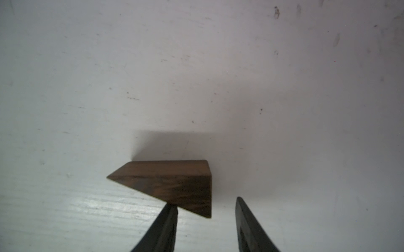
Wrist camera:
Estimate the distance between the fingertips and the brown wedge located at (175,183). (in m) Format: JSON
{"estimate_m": 0.029}
